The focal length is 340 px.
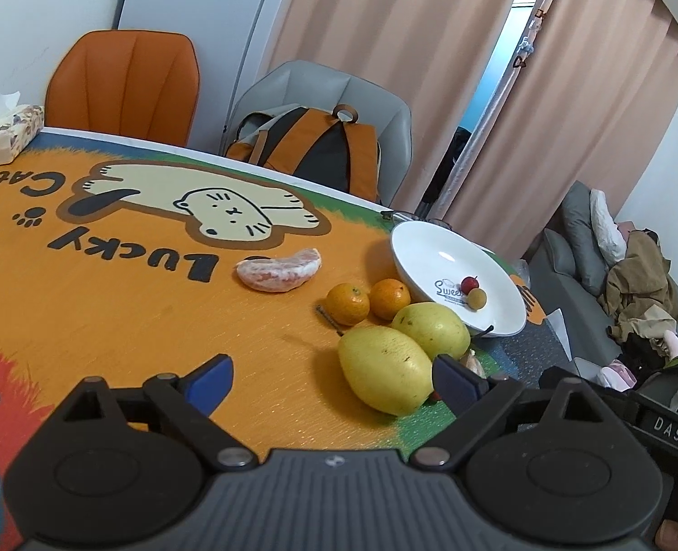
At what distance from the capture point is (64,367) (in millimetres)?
172

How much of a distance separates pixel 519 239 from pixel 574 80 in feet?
3.475

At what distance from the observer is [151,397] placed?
0.078 m

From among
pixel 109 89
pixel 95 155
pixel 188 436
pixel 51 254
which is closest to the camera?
pixel 188 436

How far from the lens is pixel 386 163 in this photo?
79.0 cm

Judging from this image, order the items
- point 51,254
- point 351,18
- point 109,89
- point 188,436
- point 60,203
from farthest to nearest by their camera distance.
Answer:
point 351,18
point 109,89
point 60,203
point 51,254
point 188,436

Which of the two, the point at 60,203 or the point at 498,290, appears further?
the point at 498,290

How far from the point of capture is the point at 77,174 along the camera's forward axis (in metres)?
0.328

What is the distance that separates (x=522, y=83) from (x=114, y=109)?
5.563ft

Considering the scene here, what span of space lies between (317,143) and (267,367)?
0.600m

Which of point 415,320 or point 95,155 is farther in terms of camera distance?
point 95,155

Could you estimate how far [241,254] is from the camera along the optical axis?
0.335 m

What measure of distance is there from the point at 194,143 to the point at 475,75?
1268 millimetres

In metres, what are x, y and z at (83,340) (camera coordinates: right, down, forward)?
(-0.190, 0.048, 0.194)

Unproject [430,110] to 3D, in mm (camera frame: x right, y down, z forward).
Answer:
(435, -779, 1410)

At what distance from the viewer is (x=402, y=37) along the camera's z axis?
46.75 inches

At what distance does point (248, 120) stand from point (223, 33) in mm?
390

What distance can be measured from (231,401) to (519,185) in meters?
1.892

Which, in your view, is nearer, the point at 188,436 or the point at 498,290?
the point at 188,436

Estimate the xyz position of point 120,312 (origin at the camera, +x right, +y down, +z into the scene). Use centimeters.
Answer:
(-17.4, 2.9, 22.7)

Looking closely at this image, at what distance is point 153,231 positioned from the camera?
30.9 cm

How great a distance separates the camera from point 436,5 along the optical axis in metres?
1.077

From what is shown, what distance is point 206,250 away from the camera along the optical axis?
0.320m
